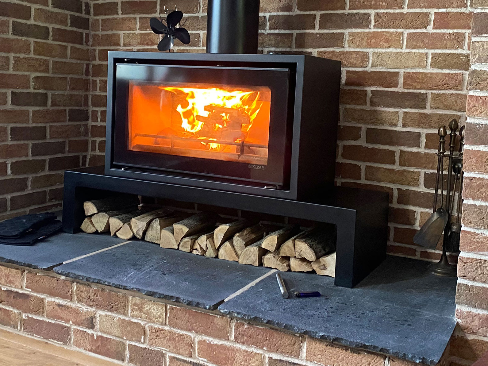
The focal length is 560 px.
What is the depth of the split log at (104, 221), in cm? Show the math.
Opposite edges: (91, 218), (138, 209)
Real span ≈ 22.3 cm
Span in the image = √((138 - 91)² + (218 - 209)²) = 48 px
Distance = focal length · real span / span in the image = 560 · 22.3 / 48 = 260.2 cm
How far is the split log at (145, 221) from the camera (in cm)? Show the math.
Opposite edges: (135, 236), (167, 209)
Real span ≈ 18.9 cm
Span in the image = √((167 - 135)² + (236 - 209)²) = 42 px
Distance = focal length · real span / span in the image = 560 · 18.9 / 42 = 252.0 cm
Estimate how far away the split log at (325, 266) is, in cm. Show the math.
Opposite edges: (332, 252), (332, 277)
Real span ≈ 9.6 cm
Span in the image = 277 - 252 = 25 px
Distance = focal length · real span / span in the image = 560 · 9.6 / 25 = 215.0 cm
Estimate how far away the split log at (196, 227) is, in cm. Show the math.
Opposite edges: (173, 233), (219, 216)
Real span ≈ 21.7 cm
Span in the image = √((219 - 173)² + (233 - 216)²) = 49 px
Distance = focal length · real span / span in the image = 560 · 21.7 / 49 = 248.0 cm
